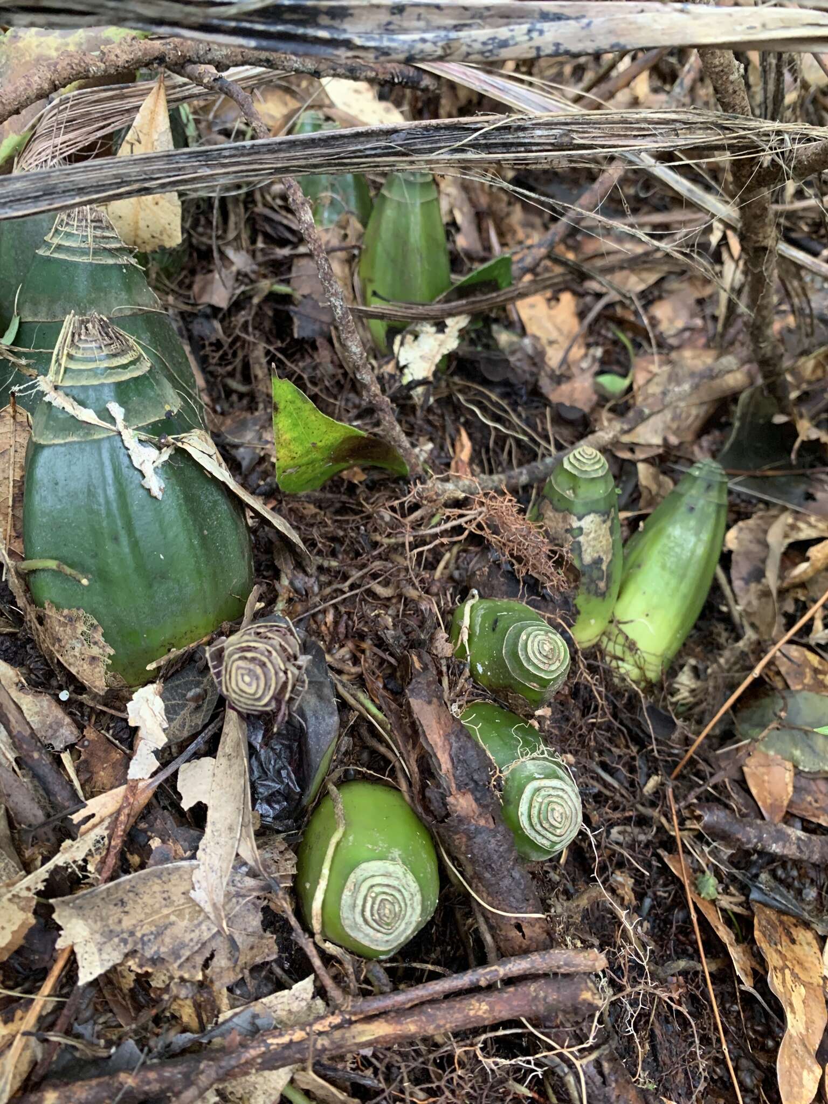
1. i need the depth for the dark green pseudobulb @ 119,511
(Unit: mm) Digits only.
345
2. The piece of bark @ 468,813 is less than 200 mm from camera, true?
no
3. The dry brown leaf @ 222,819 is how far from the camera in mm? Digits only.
345
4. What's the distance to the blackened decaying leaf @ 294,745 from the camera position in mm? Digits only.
355
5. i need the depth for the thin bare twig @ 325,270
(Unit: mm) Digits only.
392
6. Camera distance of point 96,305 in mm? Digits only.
366
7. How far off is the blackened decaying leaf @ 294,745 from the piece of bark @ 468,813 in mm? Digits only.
60
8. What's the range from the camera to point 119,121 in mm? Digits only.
419
